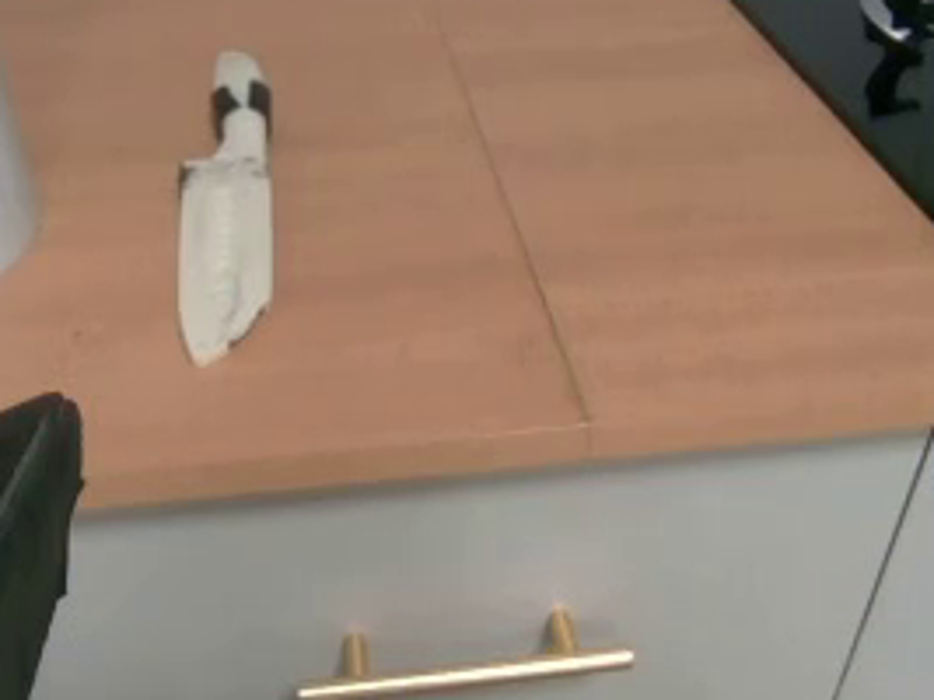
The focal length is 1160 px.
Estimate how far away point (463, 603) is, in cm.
42.3
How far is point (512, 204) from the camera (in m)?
0.459
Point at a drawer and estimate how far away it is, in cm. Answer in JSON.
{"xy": [708, 554], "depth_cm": 42.1}
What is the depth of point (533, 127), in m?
0.509
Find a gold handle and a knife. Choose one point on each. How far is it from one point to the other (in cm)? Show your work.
Gold handle: pixel (561, 659), depth ≈ 42.7 cm
Knife: pixel (218, 183), depth ≈ 45.5 cm
Gap across the image ≈ 22.5 cm
Depth gap = 45.5 - 42.7 = 2.8 cm
Straight-line distance = √(gap across the image² + depth gap²) = √(22.5² + 2.8²) = 22.7 cm
